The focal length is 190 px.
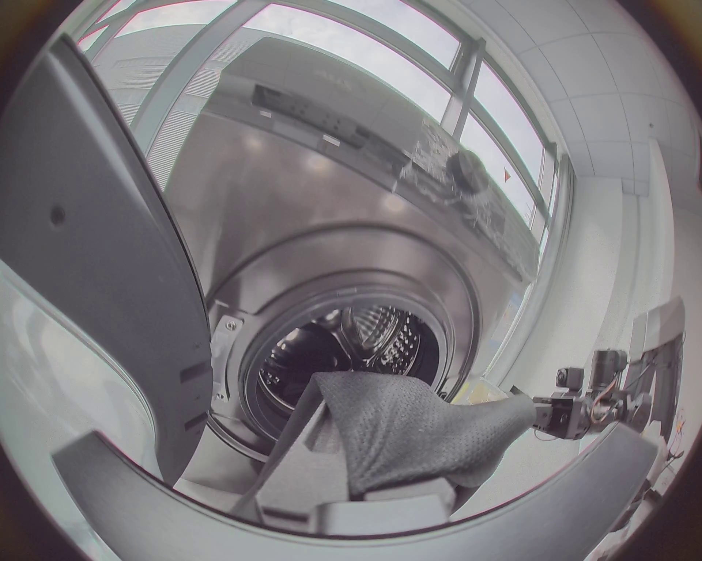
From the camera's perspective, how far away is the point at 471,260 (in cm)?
23.4

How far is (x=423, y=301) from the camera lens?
0.780ft

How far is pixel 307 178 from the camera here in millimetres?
157

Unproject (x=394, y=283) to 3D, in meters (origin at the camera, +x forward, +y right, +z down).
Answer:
(0.221, 0.052, 0.005)

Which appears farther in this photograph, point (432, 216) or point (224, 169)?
point (432, 216)

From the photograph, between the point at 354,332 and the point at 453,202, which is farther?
the point at 354,332

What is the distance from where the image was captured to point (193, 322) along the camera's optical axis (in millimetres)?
113

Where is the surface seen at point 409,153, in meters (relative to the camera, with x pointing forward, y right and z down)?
(0.165, 0.059, -0.128)

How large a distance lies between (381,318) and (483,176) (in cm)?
47.3

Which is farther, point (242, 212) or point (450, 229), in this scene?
point (450, 229)

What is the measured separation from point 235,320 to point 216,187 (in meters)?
0.133

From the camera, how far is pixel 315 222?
0.565 feet

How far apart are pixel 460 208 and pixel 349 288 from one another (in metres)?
0.166

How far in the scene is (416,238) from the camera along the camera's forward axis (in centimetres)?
20.8

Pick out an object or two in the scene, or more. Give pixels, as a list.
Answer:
- cloth [410,428]

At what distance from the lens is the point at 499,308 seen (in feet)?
0.943

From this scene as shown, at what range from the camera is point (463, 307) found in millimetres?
265
